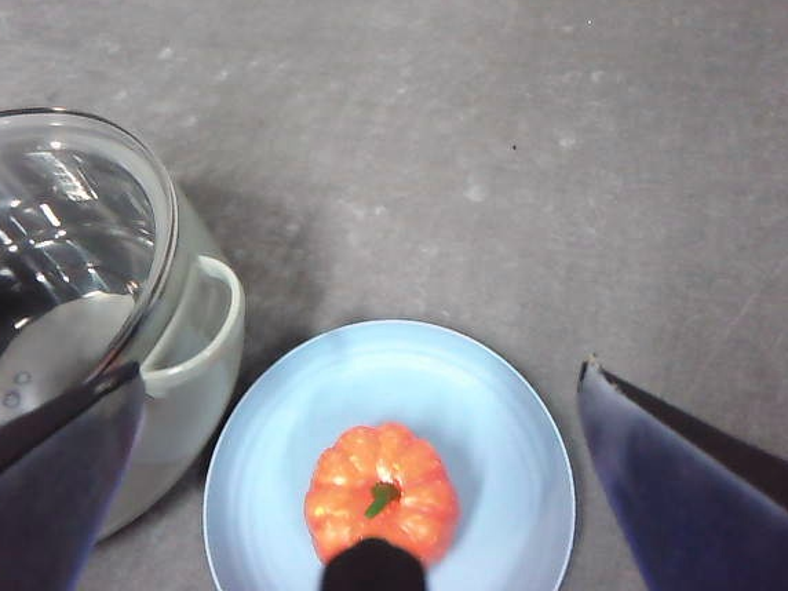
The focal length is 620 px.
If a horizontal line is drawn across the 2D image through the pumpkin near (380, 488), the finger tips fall above it.
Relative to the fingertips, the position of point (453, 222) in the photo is higher.
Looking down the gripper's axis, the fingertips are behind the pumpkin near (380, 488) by 0.124 m.
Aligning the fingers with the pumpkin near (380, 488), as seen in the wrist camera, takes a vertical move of 0.139 m down.
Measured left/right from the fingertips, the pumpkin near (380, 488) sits 0.009 m to the right.
